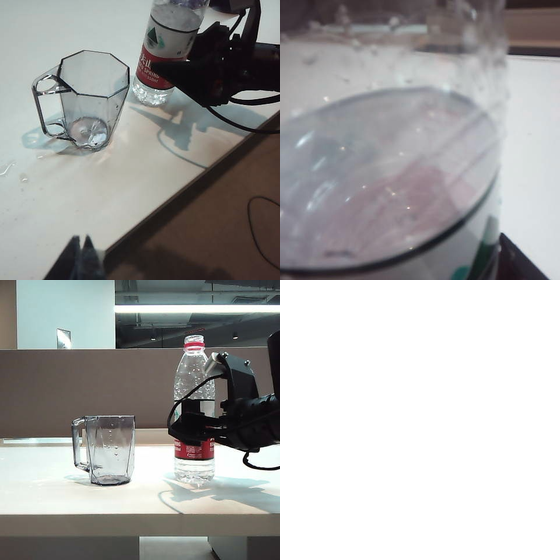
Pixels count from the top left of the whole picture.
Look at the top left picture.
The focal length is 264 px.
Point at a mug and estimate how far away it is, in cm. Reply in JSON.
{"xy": [87, 96], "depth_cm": 26.2}
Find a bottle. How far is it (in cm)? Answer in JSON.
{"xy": [166, 47], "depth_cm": 32.6}
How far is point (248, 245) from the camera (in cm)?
91.6
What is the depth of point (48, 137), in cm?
35.4
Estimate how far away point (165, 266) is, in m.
0.84
